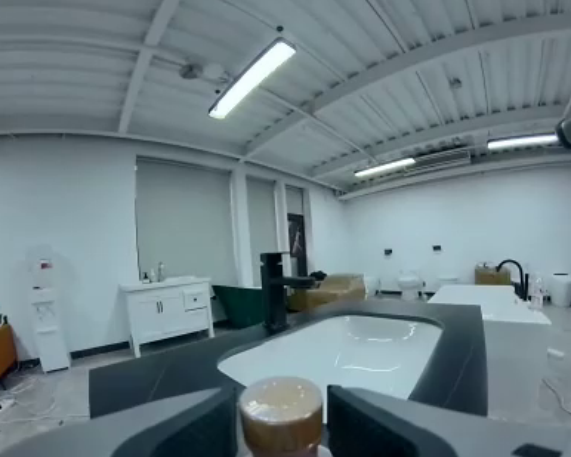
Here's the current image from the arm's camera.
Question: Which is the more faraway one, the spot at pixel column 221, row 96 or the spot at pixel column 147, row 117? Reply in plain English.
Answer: Of the pair the spot at pixel column 221, row 96 and the spot at pixel column 147, row 117, the one farther out is the spot at pixel column 147, row 117.

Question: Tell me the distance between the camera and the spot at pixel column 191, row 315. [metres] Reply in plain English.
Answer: The image puts the spot at pixel column 191, row 315 at a depth of 2.37 meters.

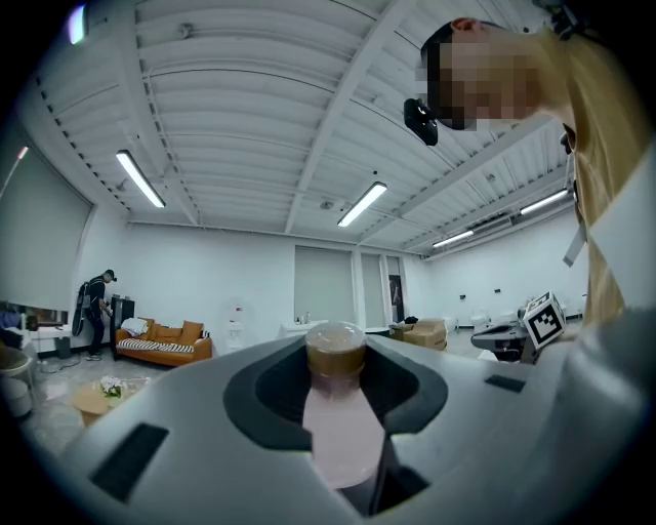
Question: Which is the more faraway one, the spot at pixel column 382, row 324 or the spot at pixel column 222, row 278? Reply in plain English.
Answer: Of the pair the spot at pixel column 382, row 324 and the spot at pixel column 222, row 278, the one farther out is the spot at pixel column 382, row 324.

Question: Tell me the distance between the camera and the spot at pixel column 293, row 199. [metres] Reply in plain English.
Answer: The image puts the spot at pixel column 293, row 199 at a depth of 2.26 meters.

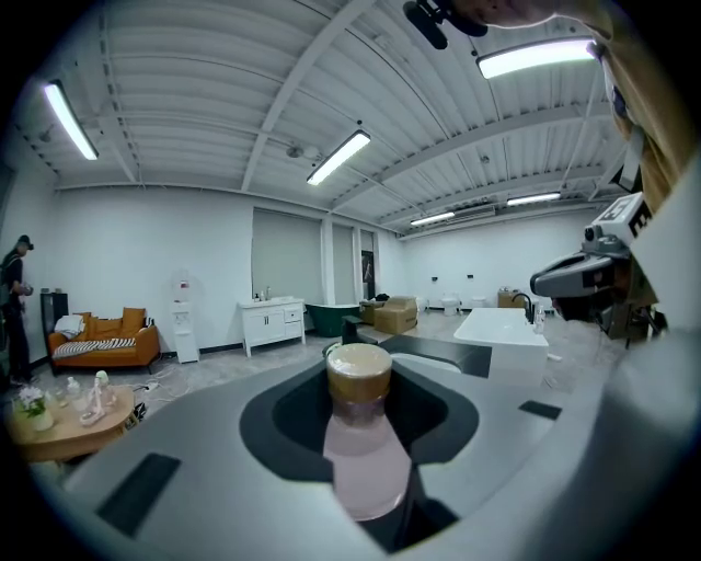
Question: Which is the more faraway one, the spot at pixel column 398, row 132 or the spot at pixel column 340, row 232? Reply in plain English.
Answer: Of the pair the spot at pixel column 398, row 132 and the spot at pixel column 340, row 232, the one farther out is the spot at pixel column 340, row 232.

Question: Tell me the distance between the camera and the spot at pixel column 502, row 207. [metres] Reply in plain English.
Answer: The image puts the spot at pixel column 502, row 207 at a depth of 3.33 meters.

